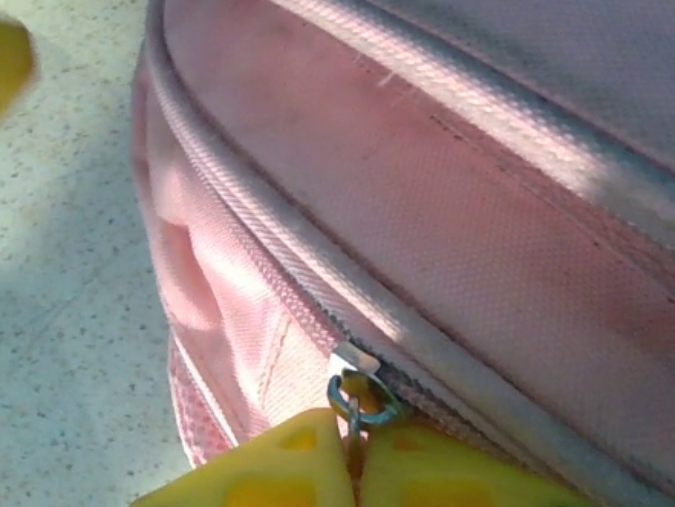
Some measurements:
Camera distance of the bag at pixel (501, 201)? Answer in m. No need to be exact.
The estimated depth of the bag at pixel (501, 201) from the camera is 0.09 metres.
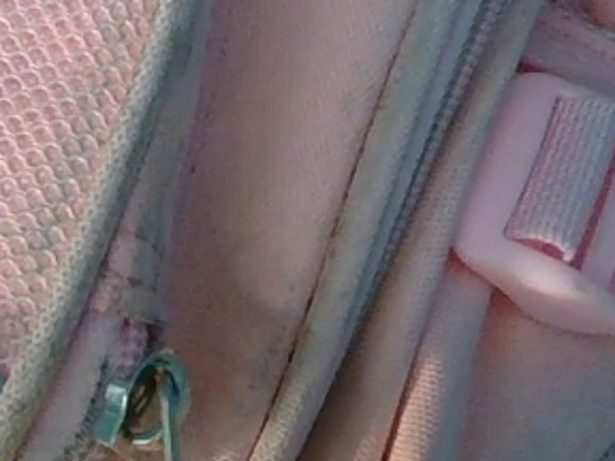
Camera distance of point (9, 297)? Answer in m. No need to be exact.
The estimated depth of point (9, 297) from the camera is 0.09 metres.
